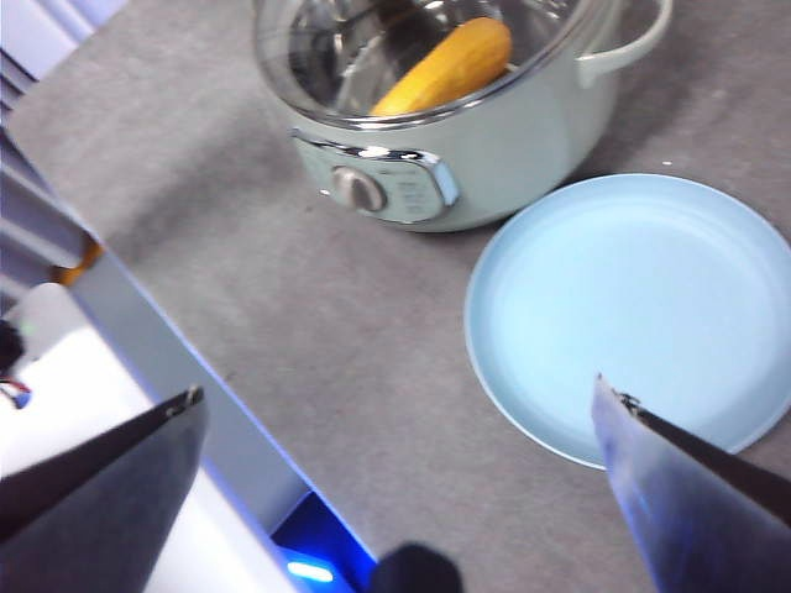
Question: With the gripper held still, toward which side of the image should the corn at <473, 54> be moved to come in line with it?
Answer: left

Question: The light-blue plate at <647, 281> and the lid at <334, 56>: which one is farther from the gripper's fingertips?
Answer: the lid

Question: Judging by the image, which way, down or up, should the corn at <473, 54> go to reach the light-blue plate at <647, 281>?
Answer: down

Question: Does forward motion of 20 cm put the gripper's fingertips on the near side of the point level with the corn at <473, 54>? Yes or no?
Answer: yes

